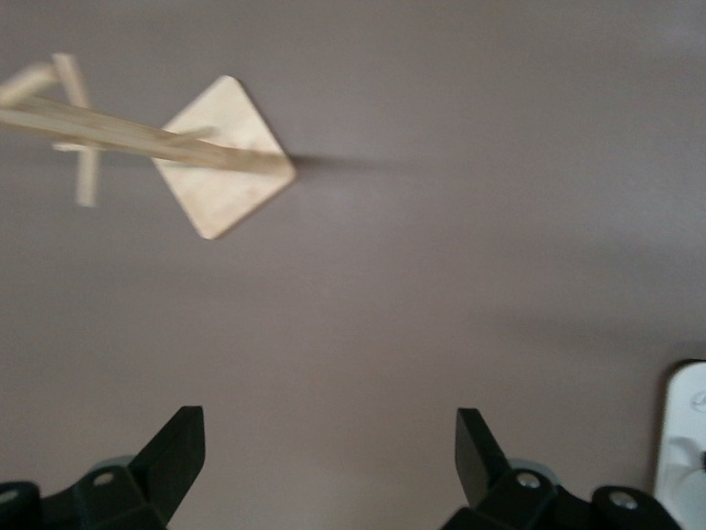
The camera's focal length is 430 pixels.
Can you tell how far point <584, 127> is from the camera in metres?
0.477 m
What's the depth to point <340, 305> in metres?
0.567 m
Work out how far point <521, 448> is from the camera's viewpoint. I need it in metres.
0.540 m
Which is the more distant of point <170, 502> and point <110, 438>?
point <110, 438>
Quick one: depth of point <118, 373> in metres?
0.661 m
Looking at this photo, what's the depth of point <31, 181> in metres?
0.650 m
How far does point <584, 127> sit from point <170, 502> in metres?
0.523 m
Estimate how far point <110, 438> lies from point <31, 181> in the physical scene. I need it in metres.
0.421 m
